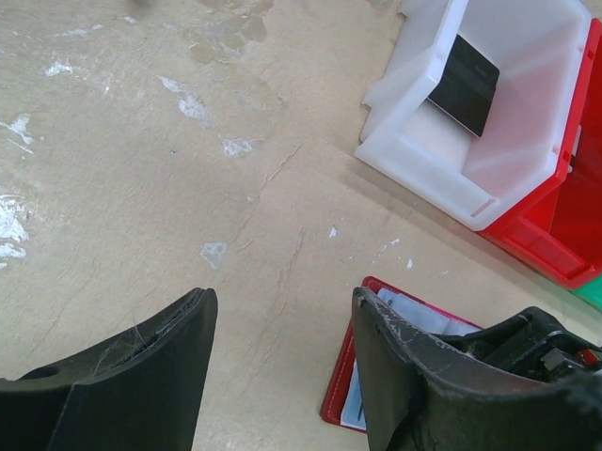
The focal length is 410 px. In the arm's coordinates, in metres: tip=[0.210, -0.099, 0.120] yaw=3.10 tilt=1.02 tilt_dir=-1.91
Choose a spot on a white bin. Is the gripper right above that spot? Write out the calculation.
White bin: at (511, 159)
Spot straight below the gripper: (211, 289)
Offset right in the image ≈ 0.205 m
Offset up in the image ≈ 0.096 m
Image right, in the arm's axes = (cos(yaw), sin(yaw)) = (cos(3.10), sin(3.10)) = (-0.999, 0.042)
Image up, in the arm's axes = (-sin(yaw), cos(yaw)) = (-0.042, -0.999)
Move = offset right × image right + offset up × image up = 0.205 × (-0.999, 0.042) + 0.096 × (-0.042, -0.999) = (-0.209, -0.087) m
Target = tip + move = (0.210, -0.099) + (-0.209, -0.087) = (0.001, -0.186) m
Length of the move = √((-0.209)² + (-0.087)²) = 0.226 m
Lined up (within 0.02 m)? 0.226 ≥ 0.02, so no
